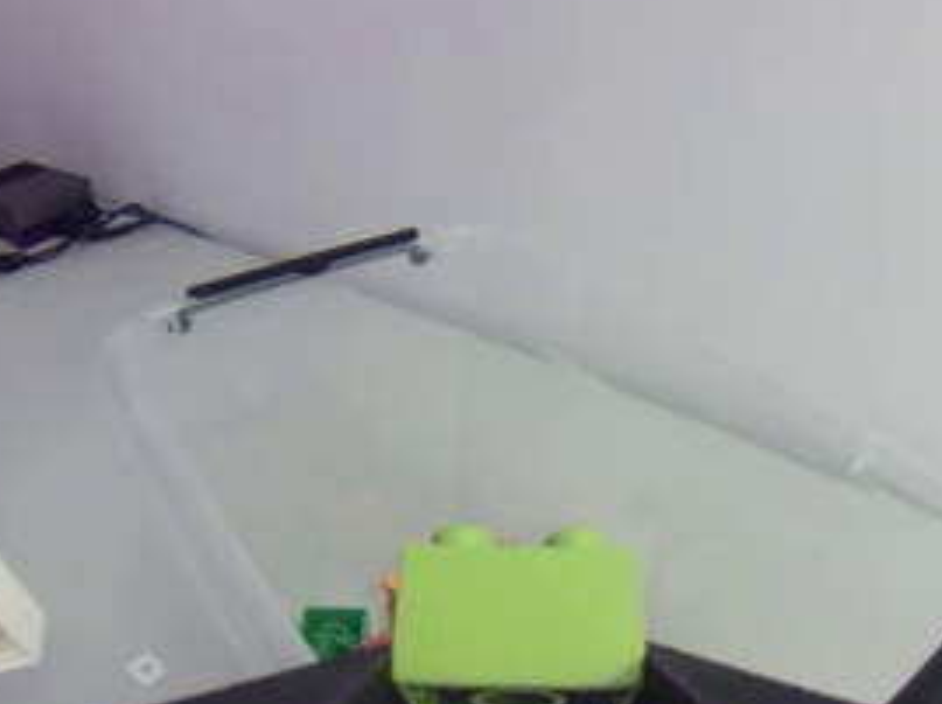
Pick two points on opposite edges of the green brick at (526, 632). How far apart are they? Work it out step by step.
True size ≈ 3.0 cm
Opposite edges: (393, 632), (642, 632)
Size in the image = 642 − 393 = 249 px
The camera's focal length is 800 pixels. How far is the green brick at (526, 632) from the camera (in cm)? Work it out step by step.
Depth = focal length × true size / size in the image = 800 × 3.0 / 249 = 9.6 cm
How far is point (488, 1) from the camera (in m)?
0.503
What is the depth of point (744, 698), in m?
0.073
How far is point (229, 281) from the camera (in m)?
0.298
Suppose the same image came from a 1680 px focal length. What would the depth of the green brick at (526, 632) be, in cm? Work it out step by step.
Depth = focal length × true size / size in the image = 1680 × 3.0 / 249 = 20.2 cm
